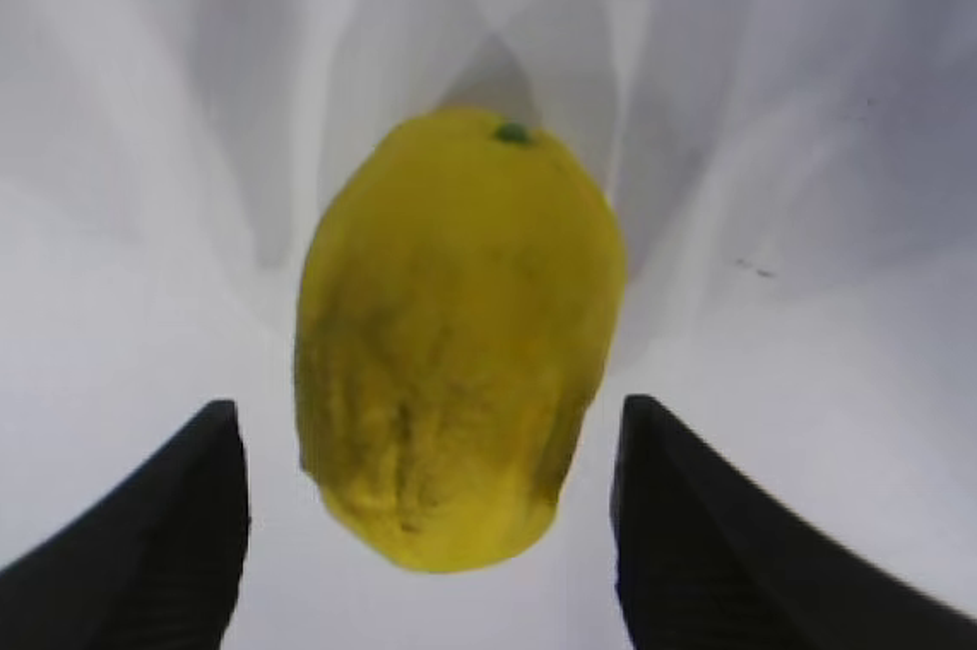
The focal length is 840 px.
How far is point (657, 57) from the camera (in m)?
0.13
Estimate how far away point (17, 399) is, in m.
0.16
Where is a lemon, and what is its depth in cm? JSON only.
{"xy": [454, 337], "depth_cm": 9.9}
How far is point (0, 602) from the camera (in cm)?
7.1
